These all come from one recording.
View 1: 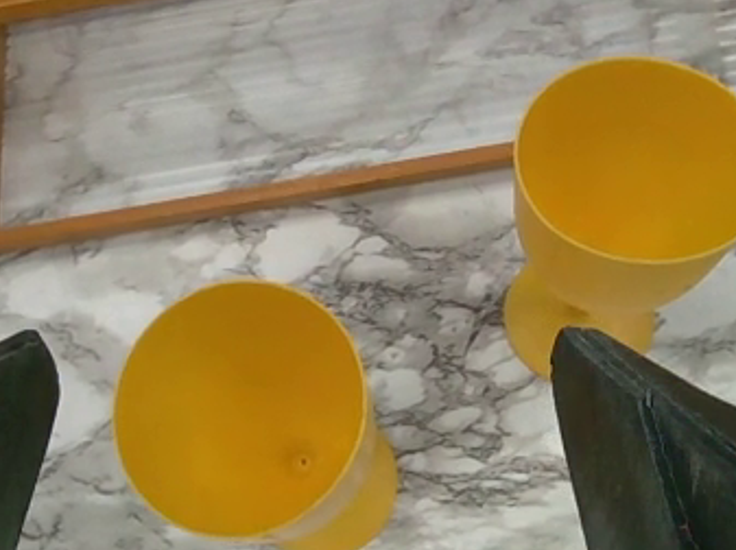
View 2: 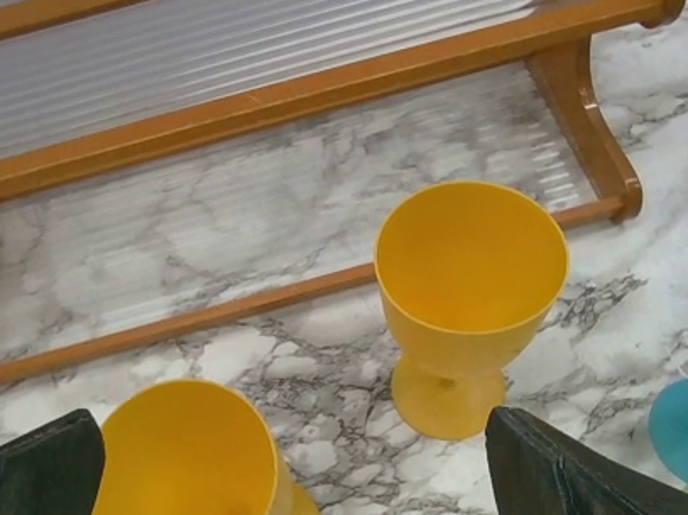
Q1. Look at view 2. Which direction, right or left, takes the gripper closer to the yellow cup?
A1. Left.

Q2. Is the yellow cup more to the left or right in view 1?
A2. Right.

